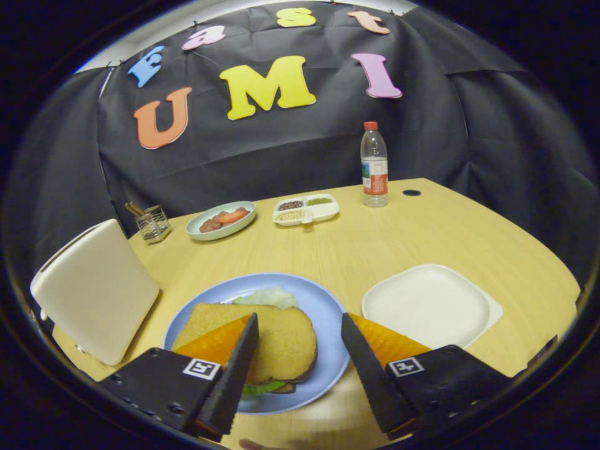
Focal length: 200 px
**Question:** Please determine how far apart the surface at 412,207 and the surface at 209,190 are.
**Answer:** About 740 mm

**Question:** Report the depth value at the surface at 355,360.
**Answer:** About 92 mm

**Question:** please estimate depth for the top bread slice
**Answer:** About 131 mm

